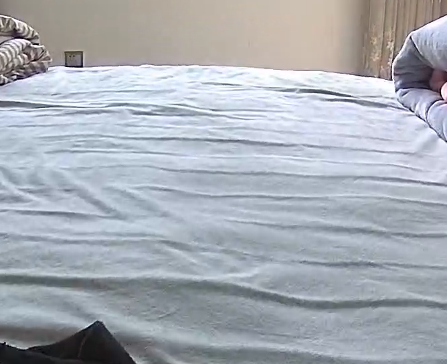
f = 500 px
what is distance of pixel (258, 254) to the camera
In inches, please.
15.9 inches
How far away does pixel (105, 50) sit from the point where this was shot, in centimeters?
219.8 centimeters
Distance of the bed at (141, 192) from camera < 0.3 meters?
No
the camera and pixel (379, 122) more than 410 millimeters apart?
Yes
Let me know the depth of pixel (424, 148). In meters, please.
0.723 meters
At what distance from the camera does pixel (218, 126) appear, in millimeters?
724 millimeters
